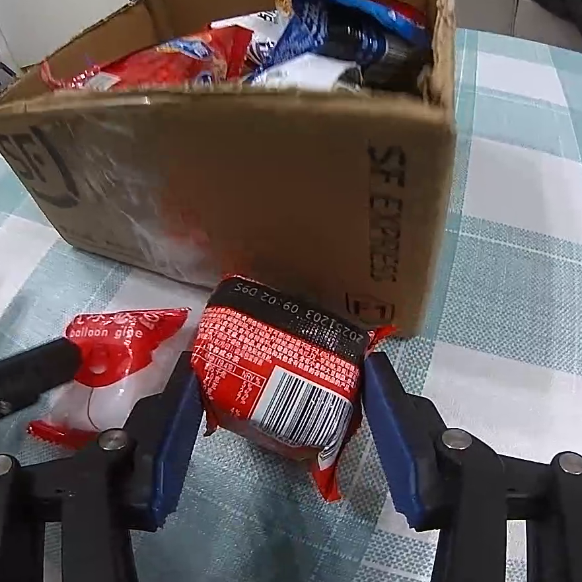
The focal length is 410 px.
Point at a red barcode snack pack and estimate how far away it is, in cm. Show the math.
Location: (281, 378)
Edges: (192, 352), (358, 416)
Size in the image = sqrt((358 - 192)^2 + (416 - 352)^2) = 178 px
Physical size ≈ 5.2 cm
Depth = focal length * physical size / size in the image = 410 * 5.2 / 178 = 12.0 cm
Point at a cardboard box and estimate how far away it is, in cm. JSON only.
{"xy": [265, 190], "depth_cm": 12.9}
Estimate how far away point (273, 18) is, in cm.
22.3
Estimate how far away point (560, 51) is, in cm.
35.2
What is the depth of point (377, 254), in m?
0.134
